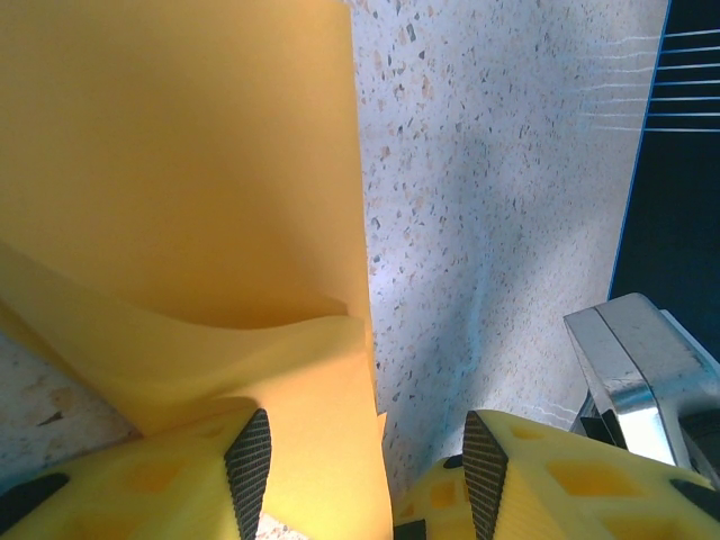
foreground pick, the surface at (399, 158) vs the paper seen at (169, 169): paper seen at (169, 169)
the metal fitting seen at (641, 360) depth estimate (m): 0.11
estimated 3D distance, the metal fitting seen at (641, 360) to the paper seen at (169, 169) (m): 0.11
